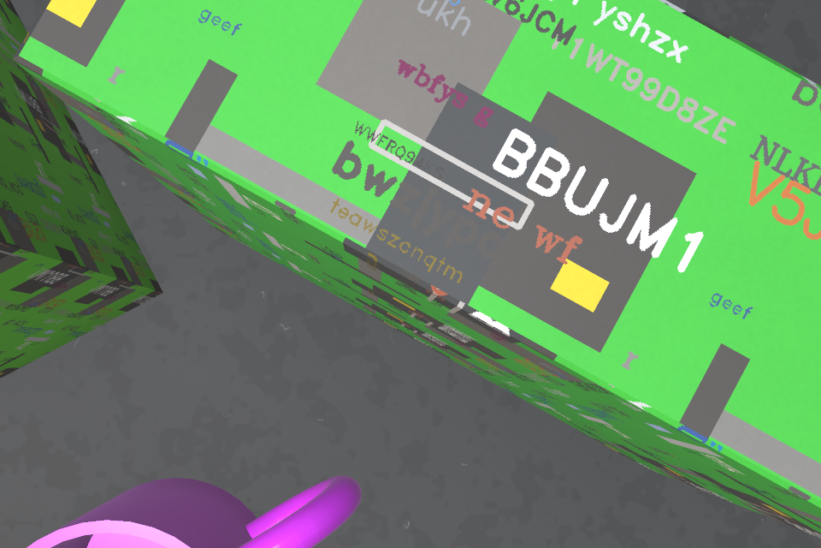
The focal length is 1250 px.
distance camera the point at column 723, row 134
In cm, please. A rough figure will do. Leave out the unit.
18
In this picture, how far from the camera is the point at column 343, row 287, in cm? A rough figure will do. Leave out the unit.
32
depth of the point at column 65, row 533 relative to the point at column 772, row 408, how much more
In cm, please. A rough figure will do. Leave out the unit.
12
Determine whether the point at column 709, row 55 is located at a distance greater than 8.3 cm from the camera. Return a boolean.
true
